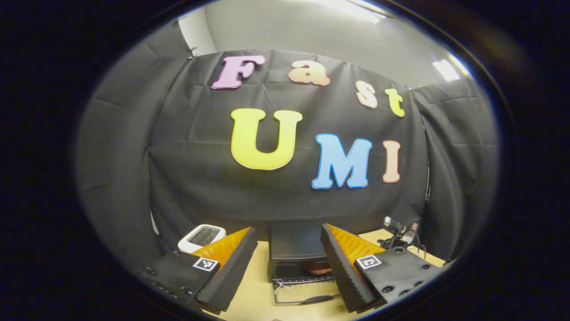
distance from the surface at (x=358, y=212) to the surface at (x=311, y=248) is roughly 48 centimetres
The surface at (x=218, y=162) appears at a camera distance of 62 centimetres.
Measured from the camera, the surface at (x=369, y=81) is 74 centimetres away.
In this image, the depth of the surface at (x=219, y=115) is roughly 63 centimetres.
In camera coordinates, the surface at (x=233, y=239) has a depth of 11 centimetres.
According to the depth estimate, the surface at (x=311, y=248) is 38 centimetres from the camera.
